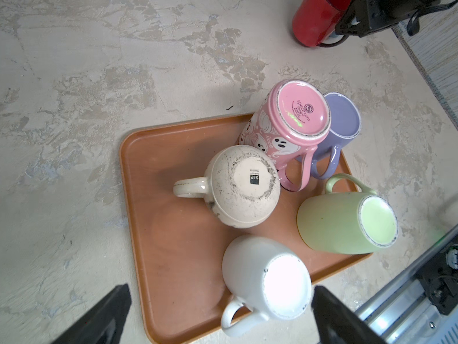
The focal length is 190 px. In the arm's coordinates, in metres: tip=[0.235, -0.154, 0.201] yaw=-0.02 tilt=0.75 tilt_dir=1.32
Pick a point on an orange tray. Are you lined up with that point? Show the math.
Orange tray: pixel (181, 239)
Going straight down, the gripper lands at: (191, 242)
Offset right in the image ≈ -0.015 m
Offset up in the image ≈ 0.005 m
Image right, in the arm's axes = (cos(yaw), sin(yaw)) = (cos(-0.02), sin(-0.02)) = (1.000, -0.020)
Image up, in the arm's axes = (-sin(yaw), cos(yaw)) = (0.020, 1.000)
Move = offset right × image right + offset up × image up = -0.015 × (1.000, -0.020) + 0.005 × (0.020, 1.000) = (-0.015, 0.005) m
Target = tip + move = (0.235, -0.154) + (-0.015, 0.005) = (0.220, -0.149) m
Distance to move = √((-0.015)² + 0.005²) = 0.016 m
Lined up (within 0.02 m)? 0.016 < 0.02, so yes
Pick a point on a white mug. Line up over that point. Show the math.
White mug: pixel (238, 188)
Going straight down, the gripper lands at: (191, 242)
Offset right in the image ≈ 0.044 m
Offset up in the image ≈ 0.059 m
Image right, in the arm's axes = (cos(yaw), sin(yaw)) = (cos(-0.02), sin(-0.02)) = (1.000, -0.020)
Image up, in the arm's axes = (-sin(yaw), cos(yaw)) = (0.020, 1.000)
Move = offset right × image right + offset up × image up = 0.044 × (1.000, -0.020) + 0.059 × (0.020, 1.000) = (0.045, 0.058) m
Target = tip + move = (0.235, -0.154) + (0.045, 0.058) = (0.280, -0.096) m
Distance to move = √(0.045² + 0.058²) = 0.073 m
Lined up before the move (within 0.02 m)? 0.073 ≥ 0.02, so no
